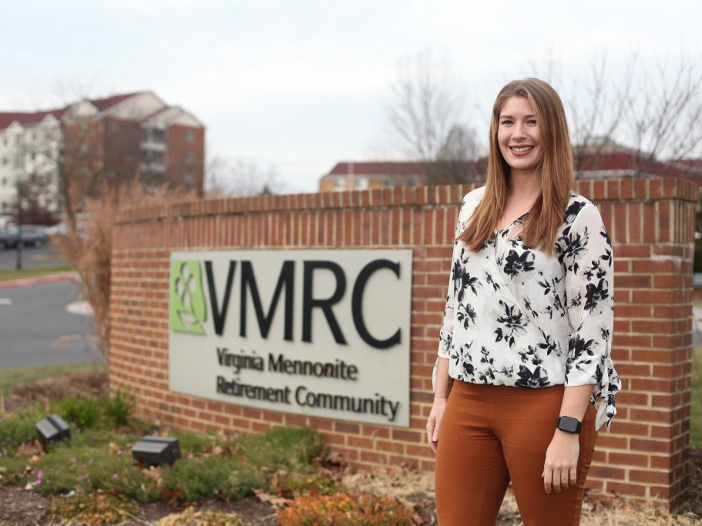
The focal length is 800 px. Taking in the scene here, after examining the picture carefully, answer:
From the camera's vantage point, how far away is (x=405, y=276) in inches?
199

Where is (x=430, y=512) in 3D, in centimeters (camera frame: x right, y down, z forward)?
(43, 136, 431)

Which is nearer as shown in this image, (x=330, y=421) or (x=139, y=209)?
(x=330, y=421)

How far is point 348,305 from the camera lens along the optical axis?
17.4 feet

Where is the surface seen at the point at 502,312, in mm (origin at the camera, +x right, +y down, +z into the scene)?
(444, 145, 2338)

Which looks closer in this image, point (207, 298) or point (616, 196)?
point (616, 196)

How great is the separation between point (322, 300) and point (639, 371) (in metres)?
2.11

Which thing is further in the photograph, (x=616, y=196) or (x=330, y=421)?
(x=330, y=421)

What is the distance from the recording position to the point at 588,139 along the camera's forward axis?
862 cm

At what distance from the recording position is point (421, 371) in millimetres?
4999

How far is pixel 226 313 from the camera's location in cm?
607

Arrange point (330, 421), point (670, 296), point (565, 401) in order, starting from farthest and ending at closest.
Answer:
point (330, 421)
point (670, 296)
point (565, 401)

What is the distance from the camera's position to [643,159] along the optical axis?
9.11 m

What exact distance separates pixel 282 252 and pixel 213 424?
1.52 metres

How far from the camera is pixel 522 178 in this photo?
2459 mm

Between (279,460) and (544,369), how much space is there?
10.2 feet

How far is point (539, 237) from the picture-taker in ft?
7.45

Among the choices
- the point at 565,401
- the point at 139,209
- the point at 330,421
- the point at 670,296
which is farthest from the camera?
the point at 139,209

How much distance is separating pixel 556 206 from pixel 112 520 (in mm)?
3226

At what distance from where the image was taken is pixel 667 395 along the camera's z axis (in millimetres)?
4307

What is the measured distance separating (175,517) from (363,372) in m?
1.57

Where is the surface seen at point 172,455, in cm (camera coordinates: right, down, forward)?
(-114, 124, 512)

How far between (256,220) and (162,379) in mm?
1768
